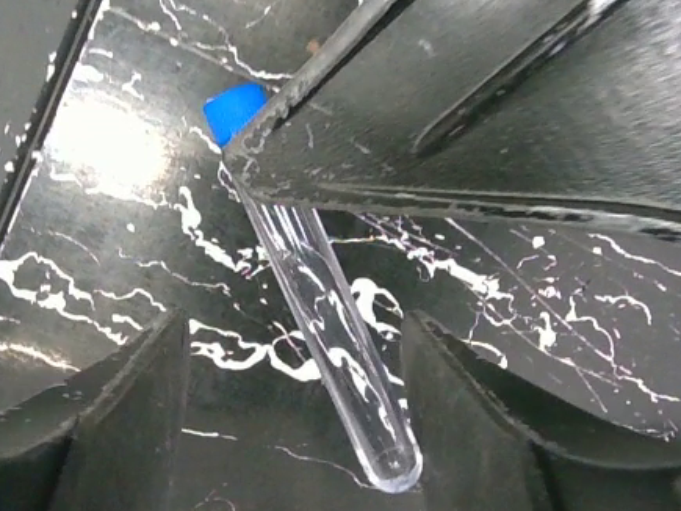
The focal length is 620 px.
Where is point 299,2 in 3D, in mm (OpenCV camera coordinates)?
(-20, -125, 298)

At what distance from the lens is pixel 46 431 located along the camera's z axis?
7.5 centimetres

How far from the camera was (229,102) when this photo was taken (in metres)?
0.122

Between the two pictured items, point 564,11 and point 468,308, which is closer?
point 564,11

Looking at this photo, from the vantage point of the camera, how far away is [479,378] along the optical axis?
3.94 inches

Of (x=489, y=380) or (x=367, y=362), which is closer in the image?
(x=489, y=380)

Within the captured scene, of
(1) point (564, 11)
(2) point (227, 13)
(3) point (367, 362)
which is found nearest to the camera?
(1) point (564, 11)

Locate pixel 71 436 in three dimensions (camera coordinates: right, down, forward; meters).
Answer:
(-0.033, 0.022, 0.074)

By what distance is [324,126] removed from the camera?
108mm

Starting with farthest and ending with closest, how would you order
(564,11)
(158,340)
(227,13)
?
(227,13), (158,340), (564,11)

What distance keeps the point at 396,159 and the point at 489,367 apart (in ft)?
0.127

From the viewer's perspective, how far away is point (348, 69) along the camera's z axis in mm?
104

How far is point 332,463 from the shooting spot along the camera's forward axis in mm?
347

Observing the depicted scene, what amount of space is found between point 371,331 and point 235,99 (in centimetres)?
23.0

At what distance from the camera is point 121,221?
301 mm

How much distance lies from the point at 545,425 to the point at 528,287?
28.1 centimetres

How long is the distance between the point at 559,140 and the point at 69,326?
27.6cm

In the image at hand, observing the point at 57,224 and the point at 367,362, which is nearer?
the point at 367,362

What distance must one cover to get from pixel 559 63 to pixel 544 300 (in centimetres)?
27.7

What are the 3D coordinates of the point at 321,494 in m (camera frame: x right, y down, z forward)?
(-0.011, 0.135, 0.349)

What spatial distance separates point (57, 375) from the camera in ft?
1.012

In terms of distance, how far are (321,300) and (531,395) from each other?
67mm

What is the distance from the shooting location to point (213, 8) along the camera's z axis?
29.1 centimetres
